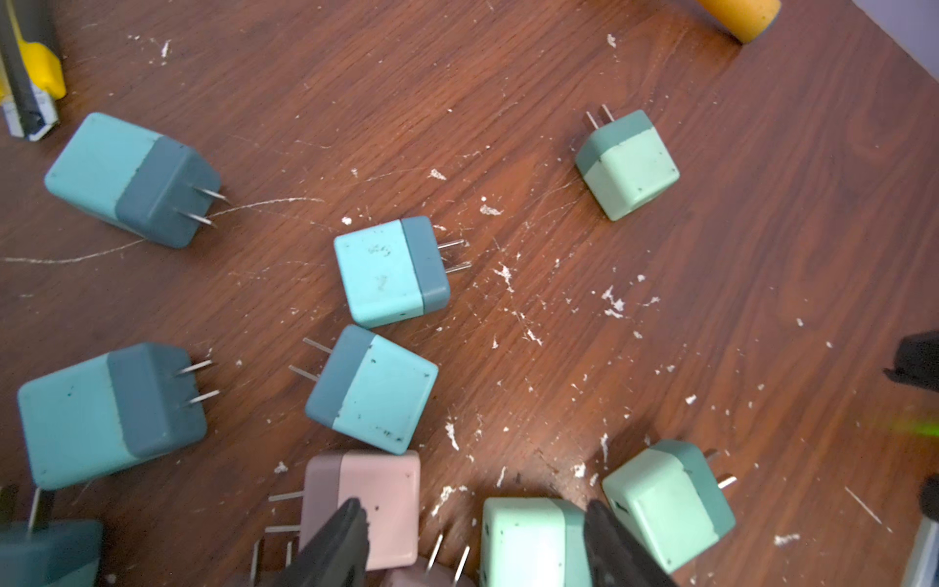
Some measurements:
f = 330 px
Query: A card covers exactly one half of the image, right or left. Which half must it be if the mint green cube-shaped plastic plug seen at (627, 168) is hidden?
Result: right
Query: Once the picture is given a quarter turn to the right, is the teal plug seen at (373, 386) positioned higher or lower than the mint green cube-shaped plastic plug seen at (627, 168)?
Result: higher
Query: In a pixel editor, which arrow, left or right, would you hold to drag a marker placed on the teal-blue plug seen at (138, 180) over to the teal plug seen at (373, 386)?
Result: right
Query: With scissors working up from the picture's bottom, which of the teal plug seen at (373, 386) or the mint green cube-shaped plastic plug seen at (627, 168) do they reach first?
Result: the teal plug
